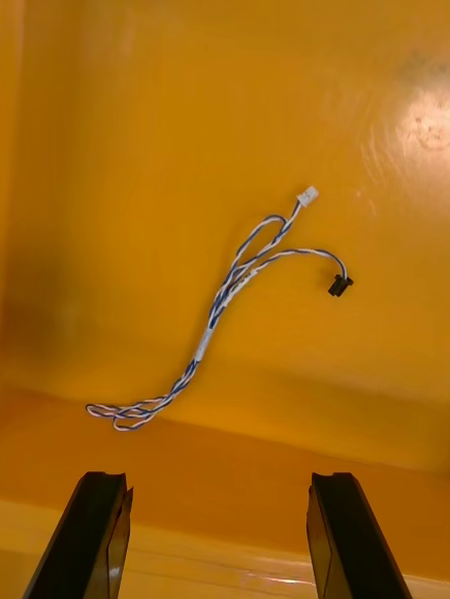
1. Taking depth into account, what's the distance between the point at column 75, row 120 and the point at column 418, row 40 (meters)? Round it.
0.15 meters
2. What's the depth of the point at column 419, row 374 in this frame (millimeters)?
224 millimeters
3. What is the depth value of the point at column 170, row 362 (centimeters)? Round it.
22 centimeters
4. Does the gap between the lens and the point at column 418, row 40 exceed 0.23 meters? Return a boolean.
False
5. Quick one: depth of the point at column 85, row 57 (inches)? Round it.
6 inches
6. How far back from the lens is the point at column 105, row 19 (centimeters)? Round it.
16 centimeters
